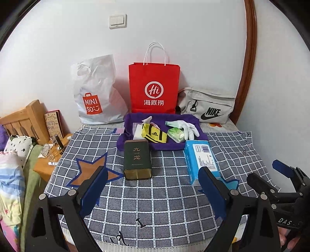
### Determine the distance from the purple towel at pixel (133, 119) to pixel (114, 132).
Close to 0.116 metres.

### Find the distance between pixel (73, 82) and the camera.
Close to 0.402 metres.

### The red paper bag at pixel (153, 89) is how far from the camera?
It's about 0.519 metres away.

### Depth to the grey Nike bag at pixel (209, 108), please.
I'd say 0.562 metres.

